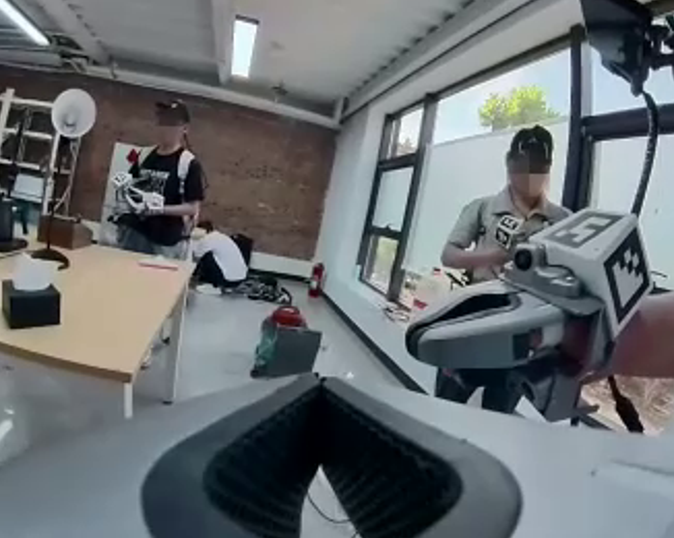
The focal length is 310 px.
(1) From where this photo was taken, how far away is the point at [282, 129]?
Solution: approximately 175.3 inches
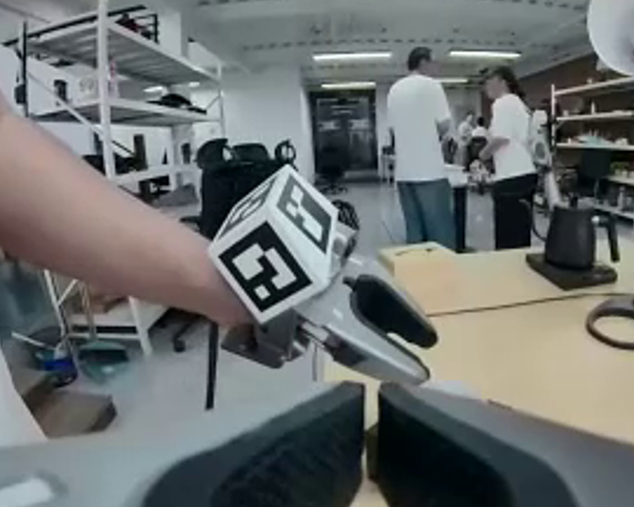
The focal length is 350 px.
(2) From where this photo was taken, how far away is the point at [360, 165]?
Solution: approximately 195.0 inches
